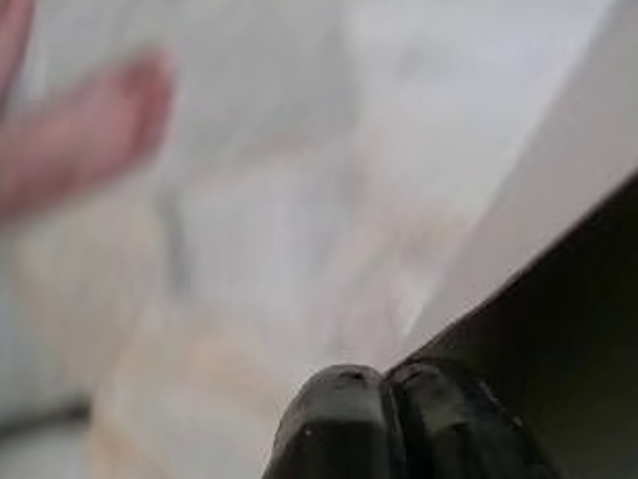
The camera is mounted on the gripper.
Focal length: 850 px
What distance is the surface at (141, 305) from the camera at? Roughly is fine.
797 mm.
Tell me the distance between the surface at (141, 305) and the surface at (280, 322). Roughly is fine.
149 mm.
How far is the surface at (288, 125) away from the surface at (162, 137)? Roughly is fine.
135 mm.
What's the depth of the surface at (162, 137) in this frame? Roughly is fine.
826 mm.
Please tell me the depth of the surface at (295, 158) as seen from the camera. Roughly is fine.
763 mm.
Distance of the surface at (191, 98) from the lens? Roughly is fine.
824 mm.
